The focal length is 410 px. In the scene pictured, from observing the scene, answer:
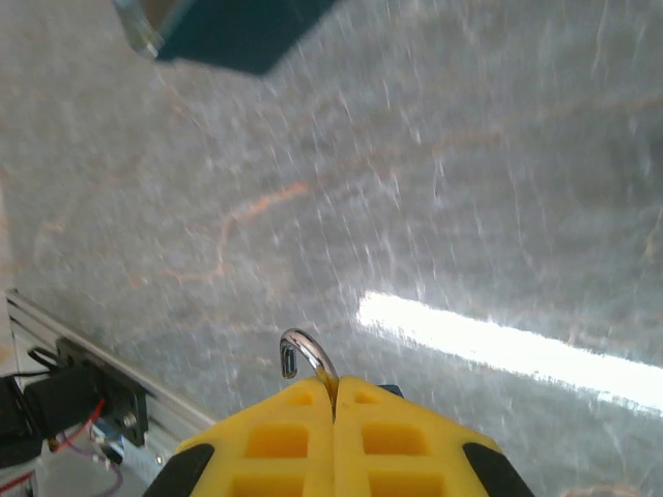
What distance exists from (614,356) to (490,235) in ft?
0.219

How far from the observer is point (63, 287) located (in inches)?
19.43

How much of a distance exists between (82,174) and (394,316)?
0.367 meters

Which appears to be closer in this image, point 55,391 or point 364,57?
point 364,57

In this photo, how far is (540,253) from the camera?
16.7 cm

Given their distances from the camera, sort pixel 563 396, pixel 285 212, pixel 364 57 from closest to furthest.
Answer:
pixel 563 396
pixel 364 57
pixel 285 212

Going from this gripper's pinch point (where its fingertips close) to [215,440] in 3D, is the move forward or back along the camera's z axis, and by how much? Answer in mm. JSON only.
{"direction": "back", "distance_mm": 28}

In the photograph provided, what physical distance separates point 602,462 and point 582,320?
0.061 metres

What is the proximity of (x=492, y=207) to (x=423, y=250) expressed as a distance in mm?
39

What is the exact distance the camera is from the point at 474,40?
16.9 cm

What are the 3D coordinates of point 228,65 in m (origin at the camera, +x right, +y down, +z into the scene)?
(-0.057, -0.096, 0.216)

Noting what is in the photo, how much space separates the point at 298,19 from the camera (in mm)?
204

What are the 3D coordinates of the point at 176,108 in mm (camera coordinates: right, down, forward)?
(-118, -102, 299)

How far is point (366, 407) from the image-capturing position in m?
0.076

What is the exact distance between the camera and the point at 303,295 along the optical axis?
0.253 m

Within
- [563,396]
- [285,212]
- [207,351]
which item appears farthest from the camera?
[207,351]

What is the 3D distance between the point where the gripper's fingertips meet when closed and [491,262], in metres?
0.114

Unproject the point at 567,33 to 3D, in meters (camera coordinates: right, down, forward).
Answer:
(0.086, -0.079, 0.150)

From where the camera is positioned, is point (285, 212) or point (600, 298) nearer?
point (600, 298)

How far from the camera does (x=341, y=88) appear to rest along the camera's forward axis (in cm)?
21.2

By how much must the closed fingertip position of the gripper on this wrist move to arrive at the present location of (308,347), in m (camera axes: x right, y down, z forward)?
(-0.007, -0.011, 0.002)

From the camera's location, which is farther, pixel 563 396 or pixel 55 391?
pixel 55 391

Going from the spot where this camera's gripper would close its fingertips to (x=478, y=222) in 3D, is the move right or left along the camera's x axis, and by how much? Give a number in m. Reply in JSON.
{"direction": "right", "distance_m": 0.063}

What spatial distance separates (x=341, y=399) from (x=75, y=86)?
0.441 m

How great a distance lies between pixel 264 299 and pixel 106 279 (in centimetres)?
23.8

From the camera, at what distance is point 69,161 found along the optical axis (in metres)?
0.422

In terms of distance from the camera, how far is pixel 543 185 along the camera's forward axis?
0.534ft
